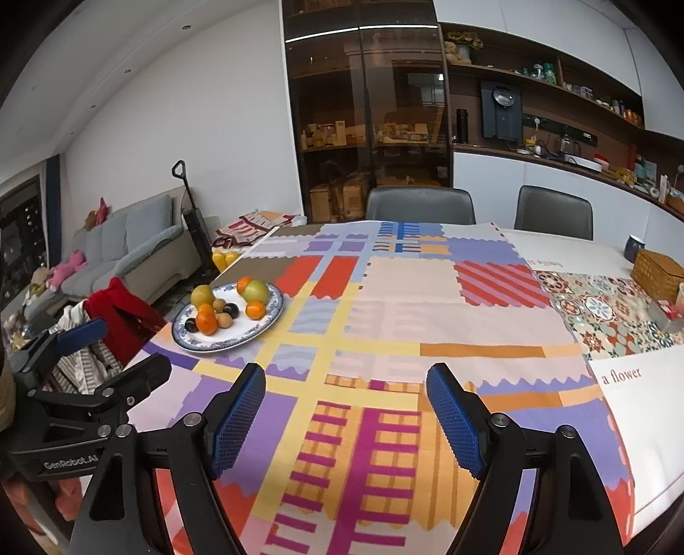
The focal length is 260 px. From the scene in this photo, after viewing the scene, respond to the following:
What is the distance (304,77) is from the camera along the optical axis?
1051mm

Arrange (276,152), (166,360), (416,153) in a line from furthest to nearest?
(276,152)
(416,153)
(166,360)

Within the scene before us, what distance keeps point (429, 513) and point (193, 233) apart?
7.252 feet

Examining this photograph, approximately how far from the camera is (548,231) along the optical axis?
77.7 cm

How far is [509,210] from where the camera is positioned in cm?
111.5

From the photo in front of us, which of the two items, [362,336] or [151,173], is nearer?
[362,336]

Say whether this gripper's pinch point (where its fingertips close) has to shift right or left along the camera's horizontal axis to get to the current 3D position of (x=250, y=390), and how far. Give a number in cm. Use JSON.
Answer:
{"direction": "left", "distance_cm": 4.0}

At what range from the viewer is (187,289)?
206.8cm

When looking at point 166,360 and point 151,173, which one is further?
point 151,173

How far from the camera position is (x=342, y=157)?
4.500ft

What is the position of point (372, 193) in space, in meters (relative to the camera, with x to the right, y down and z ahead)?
(0.087, -0.341, 0.843)

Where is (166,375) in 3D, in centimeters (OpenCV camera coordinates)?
(-10.2, 4.6, 12.0)

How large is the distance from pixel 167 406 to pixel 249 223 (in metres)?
1.550

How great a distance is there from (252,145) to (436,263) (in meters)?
1.686

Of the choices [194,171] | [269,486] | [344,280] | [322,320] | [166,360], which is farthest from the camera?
[194,171]

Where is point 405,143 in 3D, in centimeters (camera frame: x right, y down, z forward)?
(30.8, -79.3, 119.8)

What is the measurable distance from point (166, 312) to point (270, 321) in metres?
1.912

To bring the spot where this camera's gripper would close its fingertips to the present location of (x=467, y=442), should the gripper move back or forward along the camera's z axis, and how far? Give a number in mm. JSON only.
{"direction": "back", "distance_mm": 57}

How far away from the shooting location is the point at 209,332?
38.8cm

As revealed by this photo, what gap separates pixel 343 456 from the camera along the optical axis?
0.750 feet

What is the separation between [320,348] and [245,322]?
5.85 inches

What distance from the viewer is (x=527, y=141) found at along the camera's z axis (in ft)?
3.726

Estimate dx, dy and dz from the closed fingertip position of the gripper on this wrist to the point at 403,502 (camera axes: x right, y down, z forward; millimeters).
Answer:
(50, 151, 50)

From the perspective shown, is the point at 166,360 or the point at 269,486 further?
the point at 269,486

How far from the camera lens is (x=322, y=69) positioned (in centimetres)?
101.7

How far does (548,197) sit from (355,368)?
1.006 metres

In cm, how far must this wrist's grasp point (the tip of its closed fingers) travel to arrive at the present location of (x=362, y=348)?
23.3
